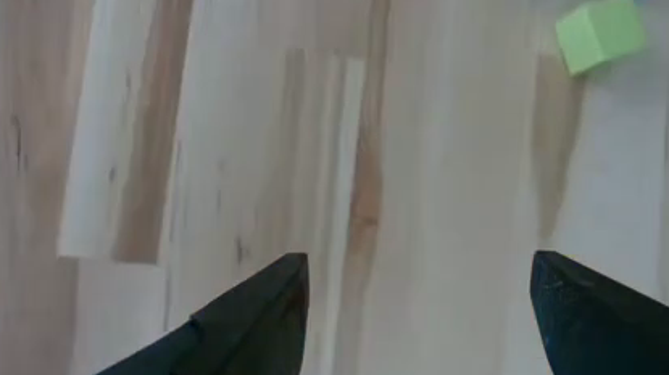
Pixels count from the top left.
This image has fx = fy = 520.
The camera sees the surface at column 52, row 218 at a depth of 25.2 cm.
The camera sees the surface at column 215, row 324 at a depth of 7.4 cm.
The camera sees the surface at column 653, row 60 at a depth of 29.1 cm.
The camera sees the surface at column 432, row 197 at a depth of 27.2 cm.
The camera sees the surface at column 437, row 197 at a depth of 27.2 cm.
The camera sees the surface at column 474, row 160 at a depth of 27.5 cm.
